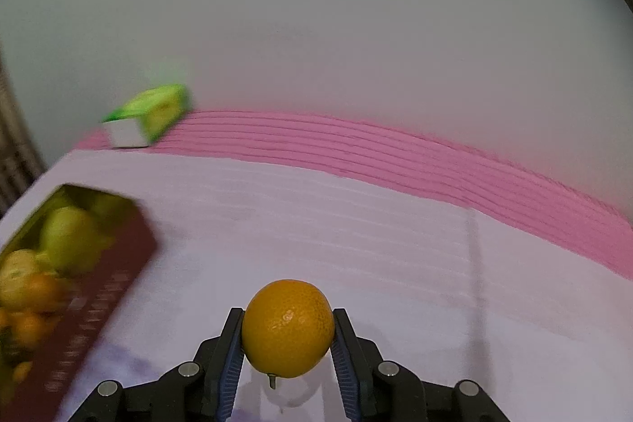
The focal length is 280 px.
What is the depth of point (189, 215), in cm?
26.8
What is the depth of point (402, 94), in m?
0.321
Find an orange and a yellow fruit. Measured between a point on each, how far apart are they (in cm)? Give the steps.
Orange: at (49, 286), depth: about 18.6 cm
Yellow fruit: at (287, 333), depth: about 9.2 cm
Offset in the image plane: about 22.0 cm
Depth offset = 18.6 - 9.2 = 9.4 cm
Straight-line distance = sqrt(offset in the image plane^2 + depth offset^2) = sqrt(22.0^2 + 9.4^2) = 23.9 cm
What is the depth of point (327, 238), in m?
0.237
